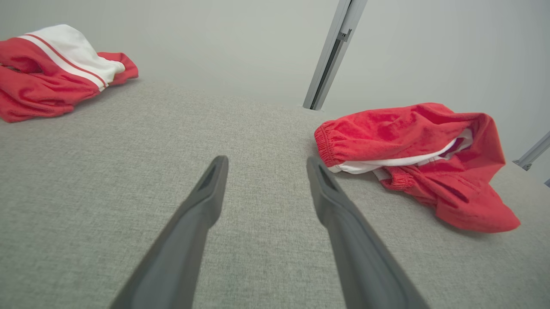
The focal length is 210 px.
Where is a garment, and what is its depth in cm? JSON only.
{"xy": [428, 148], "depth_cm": 22.3}
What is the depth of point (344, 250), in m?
0.064
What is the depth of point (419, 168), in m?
0.236
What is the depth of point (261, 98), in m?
0.704
